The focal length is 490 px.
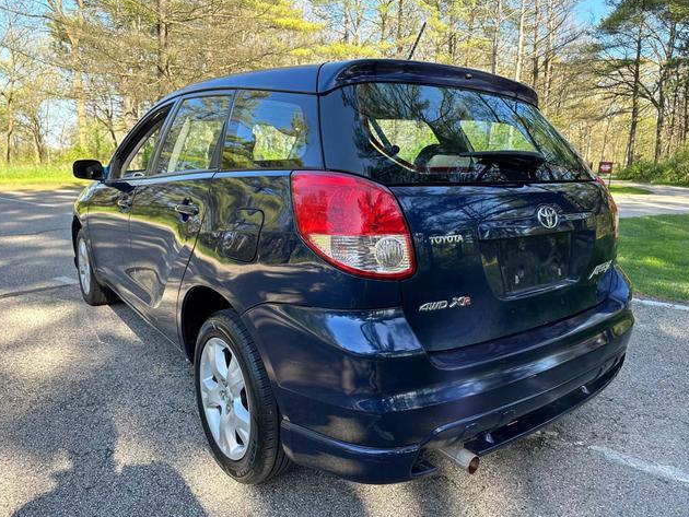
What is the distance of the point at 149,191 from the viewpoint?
2.83 m

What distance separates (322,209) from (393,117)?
19.7 inches

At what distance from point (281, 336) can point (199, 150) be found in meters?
1.26

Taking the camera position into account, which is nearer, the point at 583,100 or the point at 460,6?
the point at 460,6

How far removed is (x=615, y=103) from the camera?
34.2 meters

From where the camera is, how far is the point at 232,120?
2.29 meters

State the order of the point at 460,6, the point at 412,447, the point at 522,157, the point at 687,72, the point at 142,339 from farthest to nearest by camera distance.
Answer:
1. the point at 687,72
2. the point at 460,6
3. the point at 142,339
4. the point at 522,157
5. the point at 412,447

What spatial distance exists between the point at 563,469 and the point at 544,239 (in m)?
1.09

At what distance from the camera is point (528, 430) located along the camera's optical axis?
190 cm

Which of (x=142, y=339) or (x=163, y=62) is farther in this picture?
(x=163, y=62)

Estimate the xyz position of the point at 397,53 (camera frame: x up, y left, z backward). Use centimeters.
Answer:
(986, -254, -2331)

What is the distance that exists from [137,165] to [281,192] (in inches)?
91.5

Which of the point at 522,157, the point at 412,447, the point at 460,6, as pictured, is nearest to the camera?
the point at 412,447

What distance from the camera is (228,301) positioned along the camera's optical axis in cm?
202

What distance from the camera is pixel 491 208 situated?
1768 millimetres

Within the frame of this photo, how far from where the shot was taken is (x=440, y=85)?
2019mm

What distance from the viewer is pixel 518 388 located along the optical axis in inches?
69.4

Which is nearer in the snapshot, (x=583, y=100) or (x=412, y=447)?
(x=412, y=447)

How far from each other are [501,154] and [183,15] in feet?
55.7

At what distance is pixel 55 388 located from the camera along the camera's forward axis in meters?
2.90

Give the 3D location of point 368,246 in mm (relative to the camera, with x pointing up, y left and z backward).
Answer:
(39, -76, -1581)

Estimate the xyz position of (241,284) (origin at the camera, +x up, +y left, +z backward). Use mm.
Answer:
(-103, 406, -1909)

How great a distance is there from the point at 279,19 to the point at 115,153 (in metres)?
17.5
